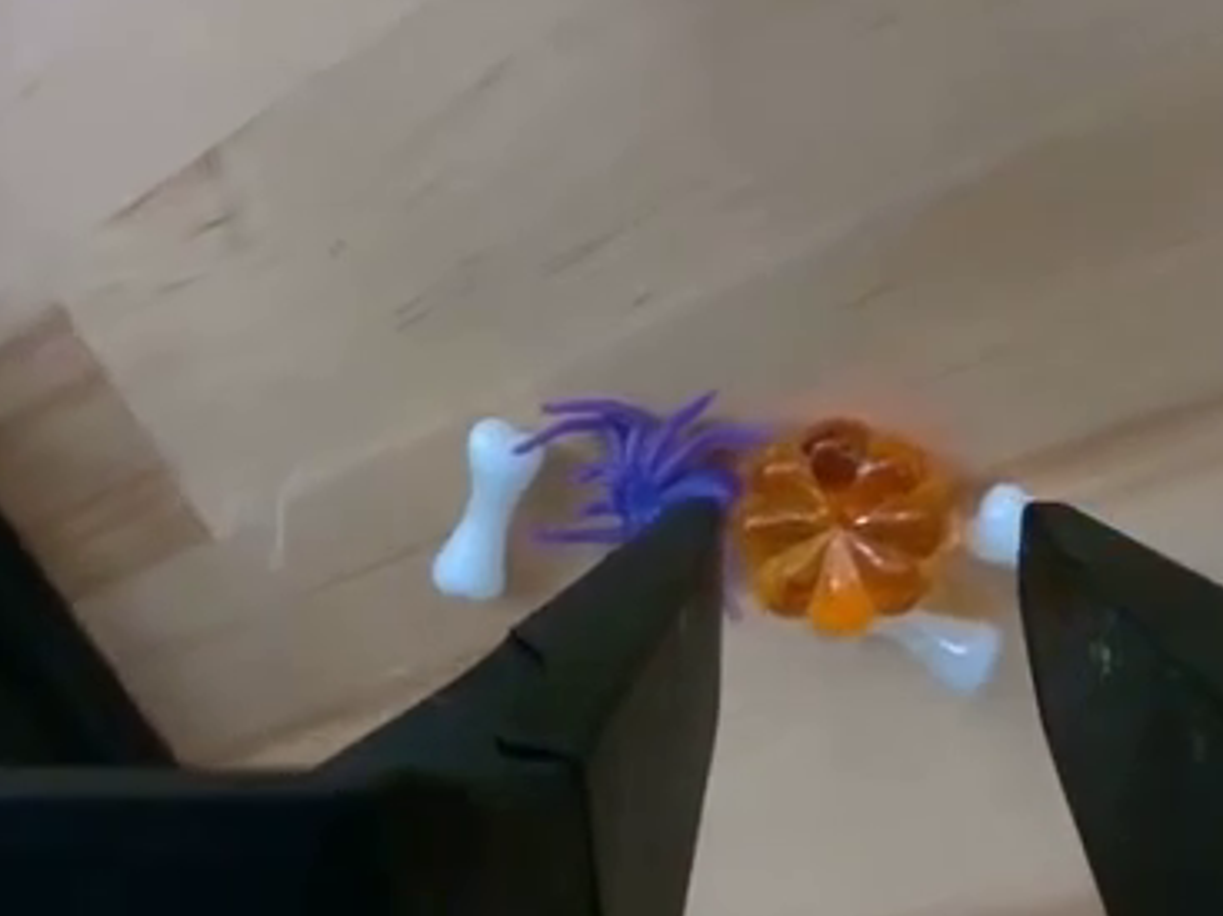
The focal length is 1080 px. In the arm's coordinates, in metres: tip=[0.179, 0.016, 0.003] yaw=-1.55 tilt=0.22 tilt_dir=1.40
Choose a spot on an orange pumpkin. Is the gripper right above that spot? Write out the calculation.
Orange pumpkin: at (838, 521)
Going straight down, the gripper lands at: (886, 512)
Gap right in the picture ≈ -0.005 m
Gap up in the picture ≈ -0.001 m
Picture right, in the arm's axes = (cos(yaw), sin(yaw)) = (cos(-1.55), sin(-1.55)) = (0.021, -1.000)
Picture up, in the arm's axes = (-sin(yaw), cos(yaw)) = (1.000, 0.021)
Move = gap right × picture right + gap up × picture up = -0.005 × (0.021, -1.000) + (-0.001) × (1.000, 0.021) = (-0.001, 0.005) m
New position = tip + move = (0.179, 0.016) + (-0.001, 0.005) = (0.178, 0.021) m
Distance to move = √((-0.001)² + 0.005²) = 0.005 m
Lined up (within 0.02 m)? 0.005 < 0.02, so yes
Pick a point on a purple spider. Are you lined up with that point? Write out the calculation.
Purple spider: at (634, 458)
Going straight down, the gripper lands at: (886, 512)
Gap right in the picture ≈ -0.032 m
Gap up in the picture ≈ 0.000 m
Picture right, in the arm's axes = (cos(yaw), sin(yaw)) = (cos(-1.55), sin(-1.55)) = (0.021, -1.000)
Picture up, in the arm's axes = (-sin(yaw), cos(yaw)) = (1.000, 0.021)
Move = gap right × picture right + gap up × picture up = -0.032 × (0.021, -1.000) + 0.000 × (1.000, 0.021) = (-0.001, 0.032) m
New position = tip + move = (0.179, 0.016) + (-0.001, 0.032) = (0.178, 0.048) m
Distance to move = √((-0.001)² + 0.032²) = 0.032 m
Lined up (within 0.02 m)? 0.032 ≥ 0.02, so no
